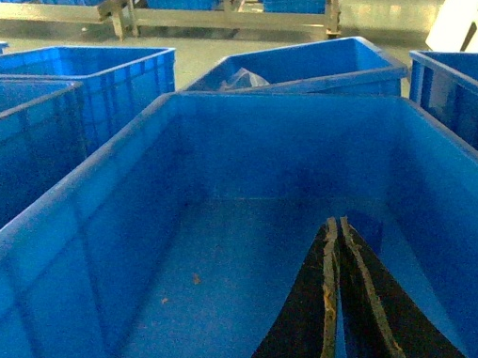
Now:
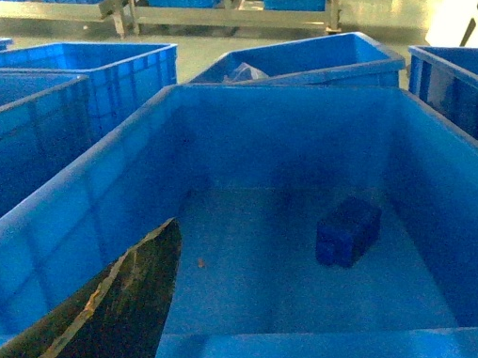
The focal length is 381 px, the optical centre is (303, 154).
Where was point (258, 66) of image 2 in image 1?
[257, 71]
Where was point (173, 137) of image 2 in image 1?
[169, 148]
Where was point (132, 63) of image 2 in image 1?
[128, 68]
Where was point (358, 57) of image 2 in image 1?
[359, 64]
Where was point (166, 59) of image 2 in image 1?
[163, 64]
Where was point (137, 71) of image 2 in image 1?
[134, 77]
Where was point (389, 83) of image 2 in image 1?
[390, 91]
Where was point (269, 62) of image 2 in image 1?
[268, 67]
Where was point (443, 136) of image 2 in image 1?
[447, 150]
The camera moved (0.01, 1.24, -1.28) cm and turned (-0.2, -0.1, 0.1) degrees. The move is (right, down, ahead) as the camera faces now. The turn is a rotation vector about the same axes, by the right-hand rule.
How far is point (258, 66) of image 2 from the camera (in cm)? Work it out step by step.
Match in image 1: (257, 71)
Lens distortion: small
Corrected for the turn = (257, 71) rotated by (0.2, 0.1, -0.1) degrees = (257, 70)
Parallax in y = 70 - 66 = 4 px, too small to triangulate
Estimated depth ≈ 96.9 cm
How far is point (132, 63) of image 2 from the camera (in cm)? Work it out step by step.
Match in image 1: (128, 68)
Lens distortion: small
Corrected for the turn = (128, 68) rotated by (0.2, 0.1, -0.1) degrees = (129, 67)
Parallax in y = 67 - 63 = 4 px, too small to triangulate
Estimated depth ≈ 74.6 cm
